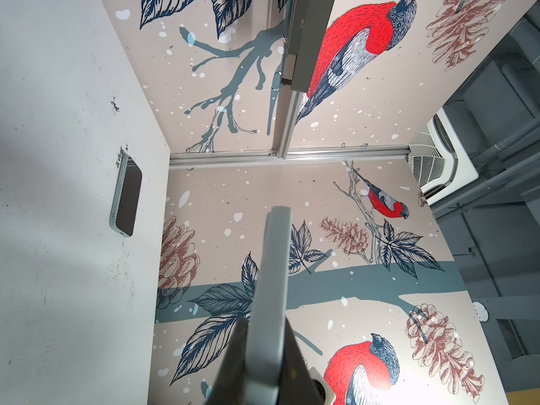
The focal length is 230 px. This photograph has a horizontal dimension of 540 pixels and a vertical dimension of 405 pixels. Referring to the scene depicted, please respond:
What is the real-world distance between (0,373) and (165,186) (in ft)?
1.831

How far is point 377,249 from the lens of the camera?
0.781 metres

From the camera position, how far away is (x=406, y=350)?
26.48 inches

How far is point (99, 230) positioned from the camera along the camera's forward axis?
36.9 cm

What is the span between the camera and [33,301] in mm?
245

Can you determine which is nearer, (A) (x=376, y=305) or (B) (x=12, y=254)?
(B) (x=12, y=254)

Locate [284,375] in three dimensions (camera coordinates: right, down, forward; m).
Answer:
(0.004, 0.046, 0.066)

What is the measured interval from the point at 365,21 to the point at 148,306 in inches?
32.18

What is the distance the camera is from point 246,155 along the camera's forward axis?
0.873 m

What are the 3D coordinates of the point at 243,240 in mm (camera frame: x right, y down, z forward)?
(-90, 116, 757)

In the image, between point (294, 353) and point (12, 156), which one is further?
point (12, 156)

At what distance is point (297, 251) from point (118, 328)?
506 millimetres

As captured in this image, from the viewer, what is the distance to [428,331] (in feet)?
2.279

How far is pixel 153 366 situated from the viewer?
0.609 metres

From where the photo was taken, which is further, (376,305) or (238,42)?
(376,305)

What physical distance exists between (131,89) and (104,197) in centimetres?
26.1

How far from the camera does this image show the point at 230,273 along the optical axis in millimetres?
713

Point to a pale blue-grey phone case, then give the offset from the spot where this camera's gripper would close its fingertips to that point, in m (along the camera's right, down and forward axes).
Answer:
[271,281], offset (0.005, -0.023, -0.017)
